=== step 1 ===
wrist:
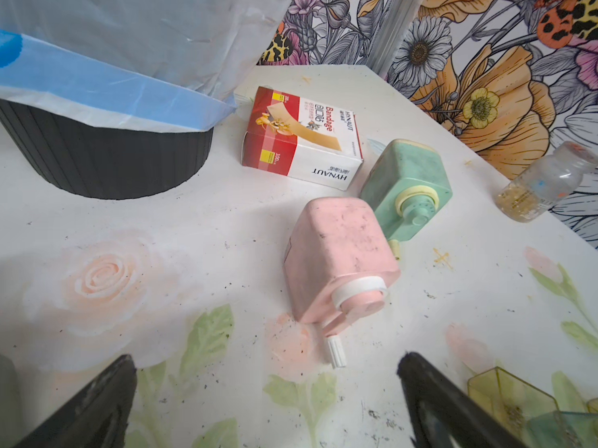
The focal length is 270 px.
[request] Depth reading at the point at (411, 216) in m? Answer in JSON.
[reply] {"result_m": 0.255}
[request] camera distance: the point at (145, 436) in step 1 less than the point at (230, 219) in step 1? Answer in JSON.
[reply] {"result": true}
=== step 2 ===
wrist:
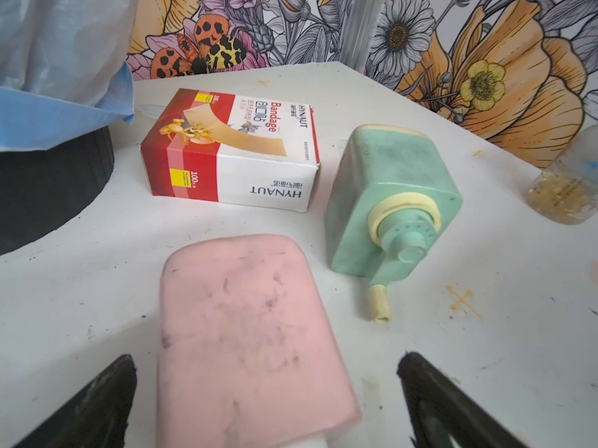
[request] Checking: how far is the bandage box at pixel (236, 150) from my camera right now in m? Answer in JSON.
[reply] {"result_m": 0.201}
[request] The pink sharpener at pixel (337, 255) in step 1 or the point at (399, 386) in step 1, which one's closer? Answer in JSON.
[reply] {"result": "pink sharpener at pixel (337, 255) in step 1"}
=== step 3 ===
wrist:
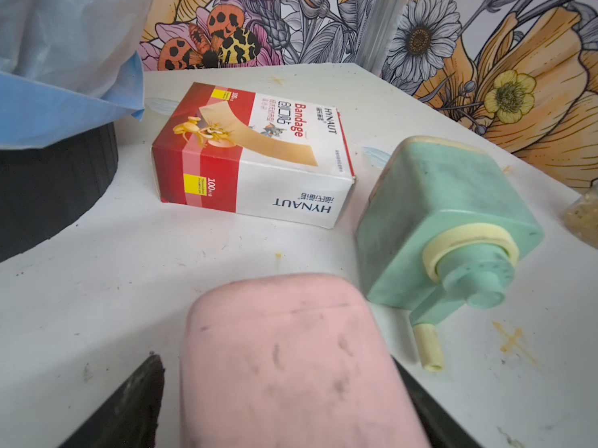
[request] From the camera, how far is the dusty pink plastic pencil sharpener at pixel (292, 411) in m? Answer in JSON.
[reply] {"result_m": 0.056}
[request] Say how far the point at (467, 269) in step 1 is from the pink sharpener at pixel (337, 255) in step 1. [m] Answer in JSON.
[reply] {"result_m": 0.216}
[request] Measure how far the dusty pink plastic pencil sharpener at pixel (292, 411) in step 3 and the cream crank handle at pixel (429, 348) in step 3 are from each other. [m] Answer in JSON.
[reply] {"result_m": 0.114}
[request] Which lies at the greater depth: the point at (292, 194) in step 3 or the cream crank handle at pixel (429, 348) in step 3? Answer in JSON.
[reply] {"result": "point at (292, 194) in step 3"}
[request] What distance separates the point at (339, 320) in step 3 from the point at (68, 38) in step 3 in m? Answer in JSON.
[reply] {"result_m": 0.151}
